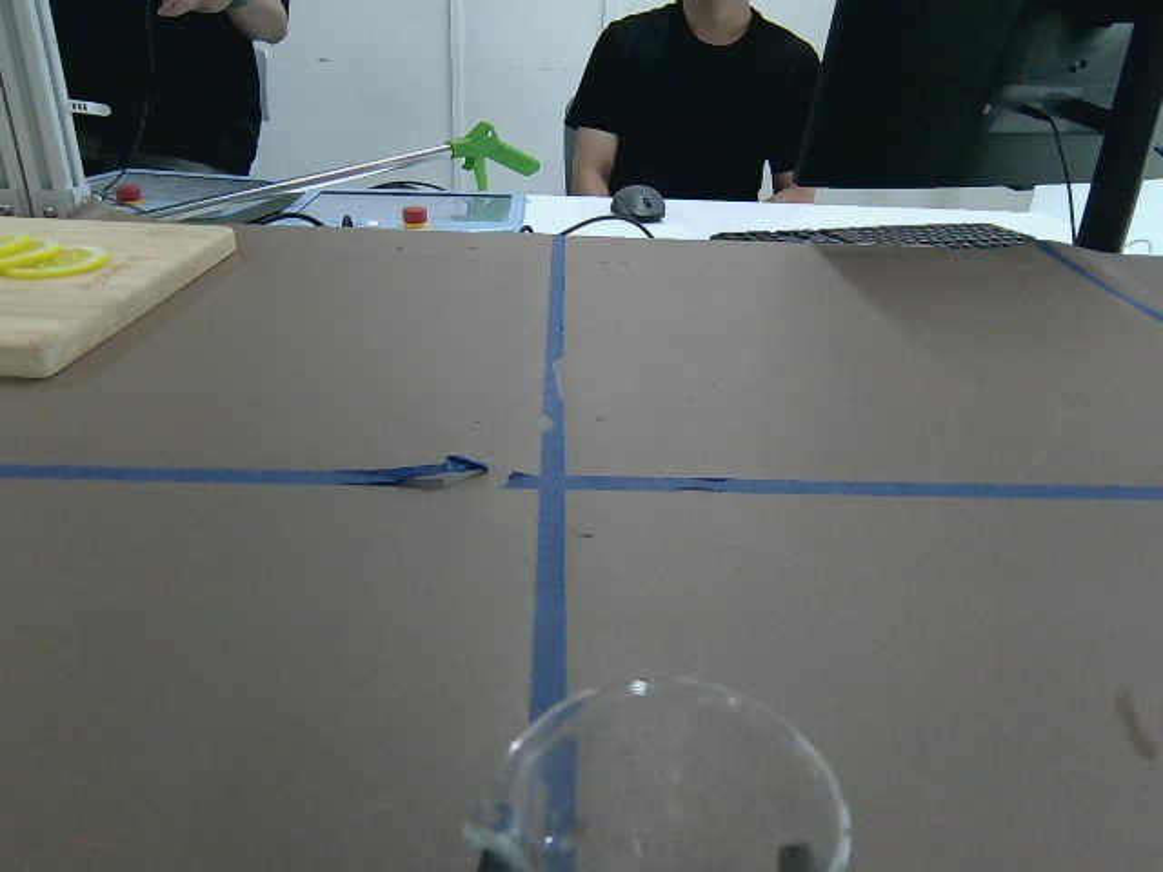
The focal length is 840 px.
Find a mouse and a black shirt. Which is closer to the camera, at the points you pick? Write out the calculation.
Mouse: pixel (640, 204), depth ≈ 120.5 cm
Black shirt: pixel (696, 113), depth ≈ 163.0 cm
Compare the depths: 120.5 < 163.0
Answer: mouse
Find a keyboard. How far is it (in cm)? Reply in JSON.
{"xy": [931, 231], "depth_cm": 112.3}
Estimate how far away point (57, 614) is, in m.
0.248
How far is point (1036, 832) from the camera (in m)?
0.195
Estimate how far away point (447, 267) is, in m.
0.592
